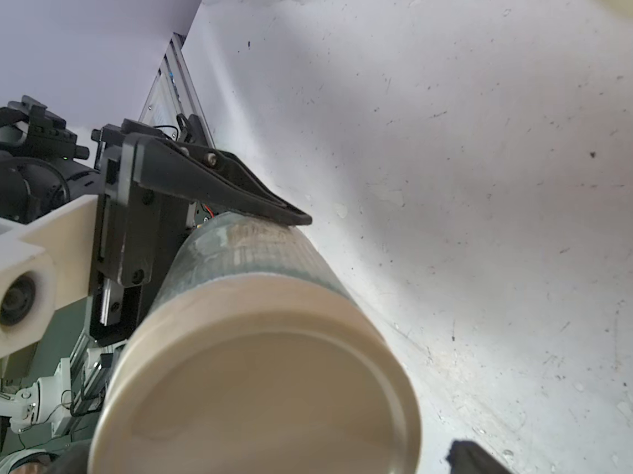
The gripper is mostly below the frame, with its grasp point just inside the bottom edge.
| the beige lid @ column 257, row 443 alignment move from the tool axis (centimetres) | left 0.3, up 1.0 |
